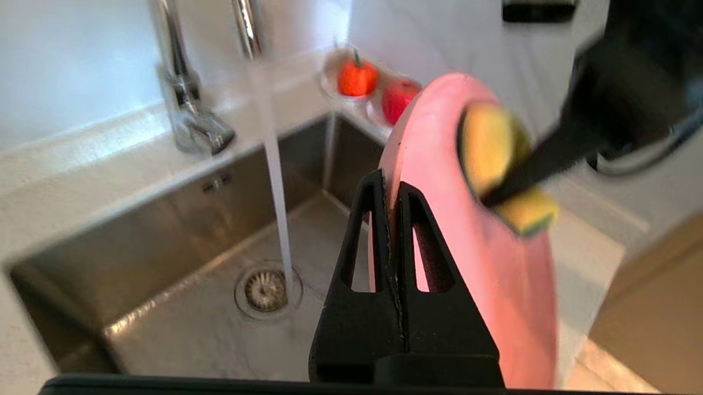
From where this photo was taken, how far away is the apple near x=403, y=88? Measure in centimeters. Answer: The camera is separated from the apple near x=403, y=88 by 59.8 cm.
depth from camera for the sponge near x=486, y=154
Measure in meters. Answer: The depth of the sponge near x=486, y=154 is 0.215 m.
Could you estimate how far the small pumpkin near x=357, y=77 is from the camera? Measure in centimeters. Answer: Measured from the camera, the small pumpkin near x=357, y=77 is 65.1 cm away.
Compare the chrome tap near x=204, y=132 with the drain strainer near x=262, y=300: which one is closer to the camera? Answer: Between the drain strainer near x=262, y=300 and the chrome tap near x=204, y=132, the nearer to the camera turns out to be the chrome tap.
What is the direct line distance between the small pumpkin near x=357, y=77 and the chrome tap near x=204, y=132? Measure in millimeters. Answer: The 3D distance between the small pumpkin near x=357, y=77 and the chrome tap near x=204, y=132 comes to 315 mm.
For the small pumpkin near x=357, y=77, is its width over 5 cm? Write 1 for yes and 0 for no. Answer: 1
